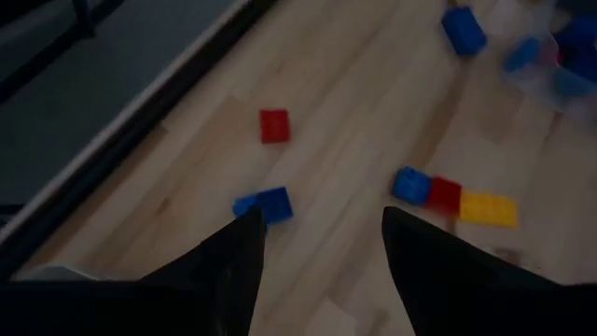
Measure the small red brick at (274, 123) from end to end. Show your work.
Real size ≈ 3.5 cm
Edges: (274, 110), (276, 142)
Apparent size = √((276 - 274)² + (142 - 110)²) = 32 px
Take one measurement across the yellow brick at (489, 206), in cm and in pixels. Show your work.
Real size ≈ 3.4 cm
Edges: (487, 224), (491, 194)
Apparent size = √((491 - 487)² + (224 - 194)²) = 30 px
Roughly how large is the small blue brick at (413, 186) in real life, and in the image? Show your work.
Real size ≈ 3.7 cm
Edges: (396, 179), (428, 193)
Apparent size = √((428 - 396)² + (193 - 179)²) = 35 px
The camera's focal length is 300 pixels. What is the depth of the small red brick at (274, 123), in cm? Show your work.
Distance = focal length · real size / apparent size = 300 · 3.5 / 32 = 32.8 cm
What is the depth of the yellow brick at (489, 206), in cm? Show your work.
Distance = focal length · real size / apparent size = 300 · 3.4 / 30 = 34.0 cm
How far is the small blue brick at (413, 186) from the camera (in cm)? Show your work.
Distance = focal length · real size / apparent size = 300 · 3.7 / 35 = 31.7 cm
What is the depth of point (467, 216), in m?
0.32
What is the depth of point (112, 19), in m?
1.35
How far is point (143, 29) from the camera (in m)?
1.35
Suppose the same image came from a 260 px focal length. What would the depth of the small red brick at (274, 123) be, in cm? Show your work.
Distance = focal length · real size / apparent size = 260 · 3.5 / 32 = 28.4 cm
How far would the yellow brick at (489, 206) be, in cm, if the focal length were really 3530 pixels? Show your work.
Distance = focal length · real size / apparent size = 3530 · 3.4 / 30 = 400.1 cm
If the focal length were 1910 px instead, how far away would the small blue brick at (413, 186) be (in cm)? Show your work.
Distance = focal length · real size / apparent size = 1910 · 3.7 / 35 = 201.9 cm
